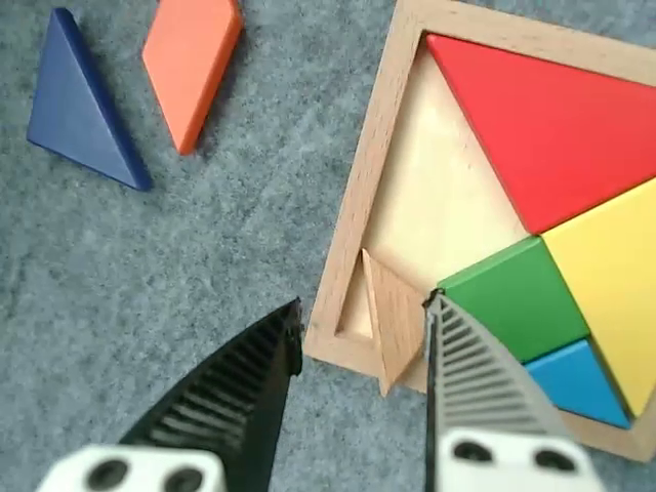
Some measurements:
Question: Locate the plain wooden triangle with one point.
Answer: (x=396, y=328)

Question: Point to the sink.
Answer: I can't find the sink in this picture.

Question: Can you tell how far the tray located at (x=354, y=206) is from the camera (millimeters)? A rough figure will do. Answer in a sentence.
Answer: The range from the camera to the tray located at (x=354, y=206) is 152 mm.

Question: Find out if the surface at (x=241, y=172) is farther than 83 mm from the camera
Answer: Yes.

